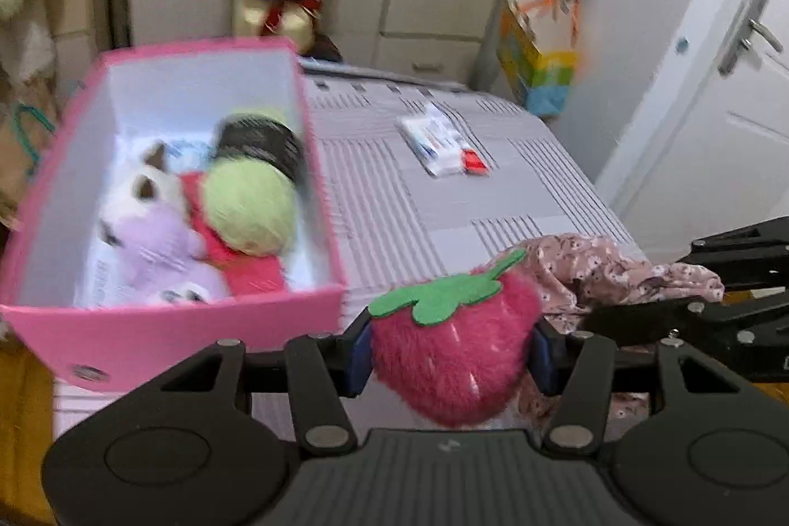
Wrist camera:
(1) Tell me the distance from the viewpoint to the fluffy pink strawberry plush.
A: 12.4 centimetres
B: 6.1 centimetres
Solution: A
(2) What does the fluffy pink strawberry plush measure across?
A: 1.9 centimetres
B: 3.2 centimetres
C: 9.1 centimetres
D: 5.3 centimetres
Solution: D
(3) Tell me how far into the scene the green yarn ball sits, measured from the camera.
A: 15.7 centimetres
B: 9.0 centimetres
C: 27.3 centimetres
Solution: C
